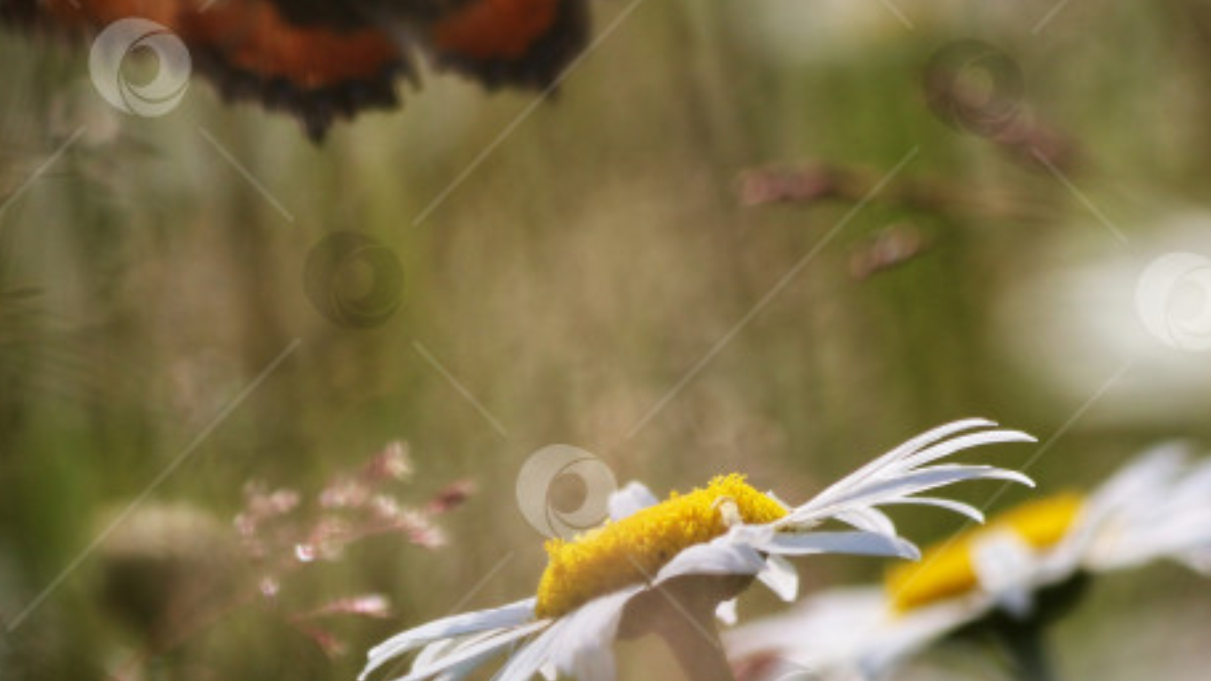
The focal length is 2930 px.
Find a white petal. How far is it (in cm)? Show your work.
Pixel: (448, 631)
Endpoints: (368, 655), (536, 602)
Apparent size = √((536 − 368)² + (655 − 602)²) = 176 px
Actual size ≈ 1.0 cm
Depth = focal length × actual size ÷ apparent size = 2930 × 1.0 ÷ 176 = 16.6 cm
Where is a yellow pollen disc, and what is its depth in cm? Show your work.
Pixel: (645, 541)
Endpoints: (538, 591), (759, 490)
Apparent size = √((759 − 538)² + (591 − 490)²) = 243 px
Actual size ≈ 1.4 cm
Depth = focal length × actual size ÷ apparent size = 2930 × 1.4 ÷ 243 = 16.9 cm
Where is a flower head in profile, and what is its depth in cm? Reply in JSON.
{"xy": [656, 581], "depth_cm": 16.4}
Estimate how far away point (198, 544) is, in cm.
25.1
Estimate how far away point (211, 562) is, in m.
0.250
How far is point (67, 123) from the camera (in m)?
0.252
